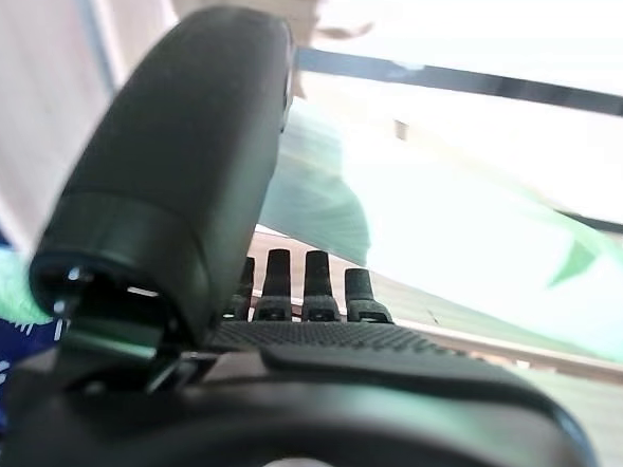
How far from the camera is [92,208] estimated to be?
0.05 meters

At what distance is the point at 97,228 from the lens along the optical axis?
4.8cm

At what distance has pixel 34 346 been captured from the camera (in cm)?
52.7

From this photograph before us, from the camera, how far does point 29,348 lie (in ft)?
1.70

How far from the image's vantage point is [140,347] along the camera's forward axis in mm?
50
